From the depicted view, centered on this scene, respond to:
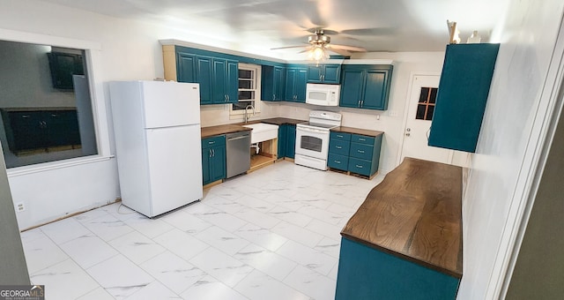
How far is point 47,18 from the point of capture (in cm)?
278

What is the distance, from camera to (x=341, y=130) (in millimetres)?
5281

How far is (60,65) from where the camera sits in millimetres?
3055

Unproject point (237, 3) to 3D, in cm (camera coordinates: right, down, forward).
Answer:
(-43, -141, 247)

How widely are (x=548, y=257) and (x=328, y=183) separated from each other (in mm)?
4389

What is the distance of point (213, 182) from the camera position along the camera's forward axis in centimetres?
443

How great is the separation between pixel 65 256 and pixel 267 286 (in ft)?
6.62

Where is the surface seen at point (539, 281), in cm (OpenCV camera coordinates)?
(47, 24, 47)

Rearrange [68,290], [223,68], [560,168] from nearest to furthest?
[560,168] → [68,290] → [223,68]

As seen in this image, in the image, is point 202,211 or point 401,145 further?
point 401,145

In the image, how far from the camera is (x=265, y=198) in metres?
4.00

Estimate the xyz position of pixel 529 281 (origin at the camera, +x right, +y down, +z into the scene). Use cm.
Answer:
(45, 24, 47)

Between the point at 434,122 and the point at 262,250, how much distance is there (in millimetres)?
2041

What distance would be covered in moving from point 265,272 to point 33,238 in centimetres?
255

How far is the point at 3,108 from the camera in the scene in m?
2.70

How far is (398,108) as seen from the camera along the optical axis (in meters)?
5.05

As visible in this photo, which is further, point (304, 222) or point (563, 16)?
point (304, 222)

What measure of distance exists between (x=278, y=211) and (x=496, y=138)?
9.75ft

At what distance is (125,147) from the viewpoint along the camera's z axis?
3328mm

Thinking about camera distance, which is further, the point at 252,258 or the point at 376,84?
the point at 376,84

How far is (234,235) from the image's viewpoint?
3.01 meters

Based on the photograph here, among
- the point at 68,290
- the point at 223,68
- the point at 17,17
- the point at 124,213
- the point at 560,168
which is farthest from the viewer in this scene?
the point at 223,68

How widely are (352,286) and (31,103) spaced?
12.4ft
